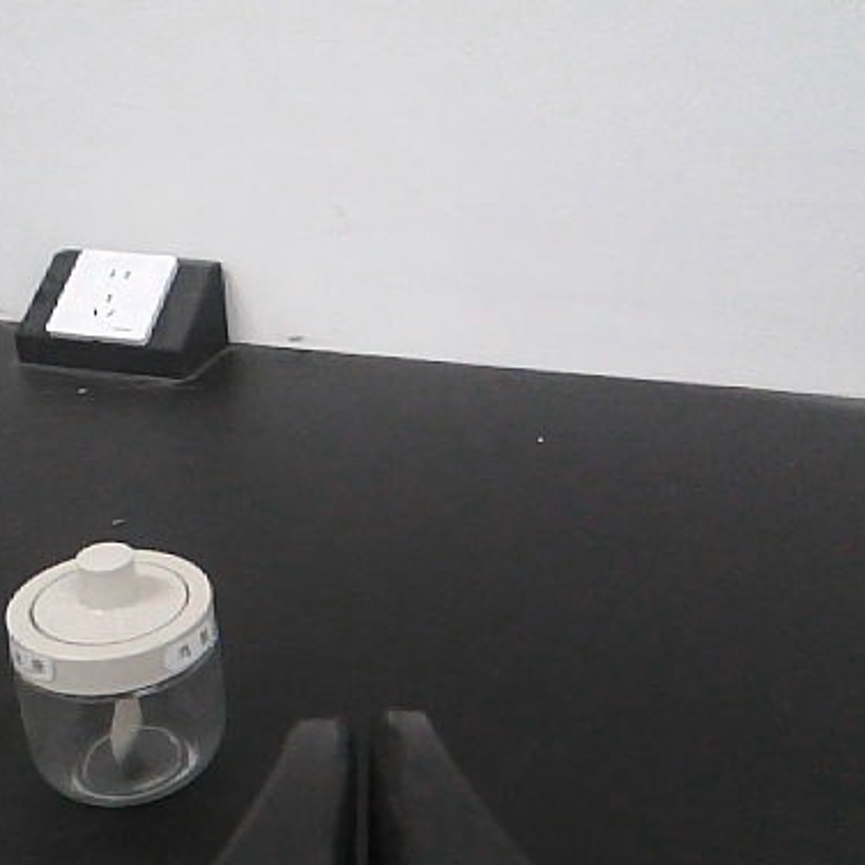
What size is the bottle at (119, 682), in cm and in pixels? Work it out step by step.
True size ≈ 10.5 cm
Edges: (99, 543), (137, 803)
Size in pixels = √((137 - 99)² + (803 - 543)²) = 263 px
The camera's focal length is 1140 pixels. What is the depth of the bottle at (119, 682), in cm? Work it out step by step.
Depth = focal length × true size / size in pixels = 1140 × 10.5 / 263 = 45.5 cm
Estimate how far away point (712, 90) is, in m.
0.748
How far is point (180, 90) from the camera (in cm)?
86.3
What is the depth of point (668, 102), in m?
0.759
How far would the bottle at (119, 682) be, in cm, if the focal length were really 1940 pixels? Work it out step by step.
Depth = focal length × true size / size in pixels = 1940 × 10.5 / 263 = 77.5 cm
